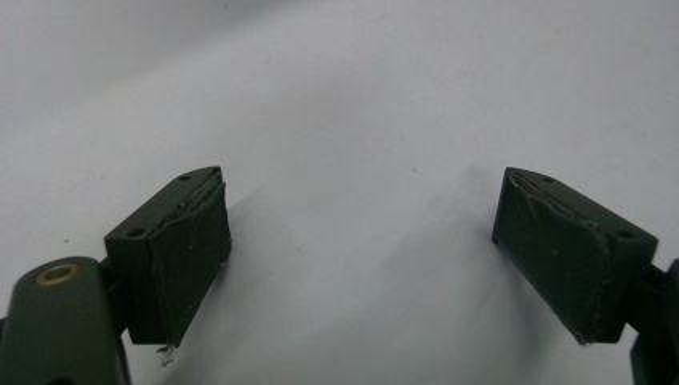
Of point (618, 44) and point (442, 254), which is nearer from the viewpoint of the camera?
point (442, 254)

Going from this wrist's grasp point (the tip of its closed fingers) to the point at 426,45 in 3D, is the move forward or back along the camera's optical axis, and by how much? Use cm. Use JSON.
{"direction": "forward", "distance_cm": 3.1}

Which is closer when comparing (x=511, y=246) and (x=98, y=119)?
(x=511, y=246)

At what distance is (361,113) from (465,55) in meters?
0.05

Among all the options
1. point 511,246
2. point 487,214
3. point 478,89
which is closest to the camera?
point 511,246

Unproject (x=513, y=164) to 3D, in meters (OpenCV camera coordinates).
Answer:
(0.058, -0.009, 0.115)

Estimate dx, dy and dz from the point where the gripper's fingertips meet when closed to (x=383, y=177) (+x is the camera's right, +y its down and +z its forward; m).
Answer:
(0.009, 0.000, 0.005)

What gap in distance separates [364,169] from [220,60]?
71mm

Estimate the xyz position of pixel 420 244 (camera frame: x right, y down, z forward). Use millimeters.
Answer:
(24, 15, 103)

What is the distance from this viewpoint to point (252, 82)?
0.420 ft

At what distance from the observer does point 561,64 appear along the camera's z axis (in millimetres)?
135

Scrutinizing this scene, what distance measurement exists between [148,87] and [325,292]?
0.321ft

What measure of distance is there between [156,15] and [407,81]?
0.349 ft

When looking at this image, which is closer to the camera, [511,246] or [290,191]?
[511,246]

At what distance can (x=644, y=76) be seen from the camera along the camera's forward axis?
13.4 centimetres

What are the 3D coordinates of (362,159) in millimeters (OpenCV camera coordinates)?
(8, -11, 115)

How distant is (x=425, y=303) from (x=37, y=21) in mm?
181

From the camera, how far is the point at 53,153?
11.3cm

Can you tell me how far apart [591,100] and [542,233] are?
0.283 ft

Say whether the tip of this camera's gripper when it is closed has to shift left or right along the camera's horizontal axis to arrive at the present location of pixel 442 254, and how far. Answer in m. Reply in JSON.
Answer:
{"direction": "right", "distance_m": 0.026}

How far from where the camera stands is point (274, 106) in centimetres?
12.3

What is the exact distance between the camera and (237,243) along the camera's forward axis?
10.2 cm

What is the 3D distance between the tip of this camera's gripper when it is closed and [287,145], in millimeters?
26

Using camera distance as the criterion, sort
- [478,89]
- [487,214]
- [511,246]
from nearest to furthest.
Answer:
1. [511,246]
2. [487,214]
3. [478,89]

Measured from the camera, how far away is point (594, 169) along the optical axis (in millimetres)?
116

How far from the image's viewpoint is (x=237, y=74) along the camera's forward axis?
0.425 feet

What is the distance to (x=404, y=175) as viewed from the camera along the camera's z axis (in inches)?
4.45
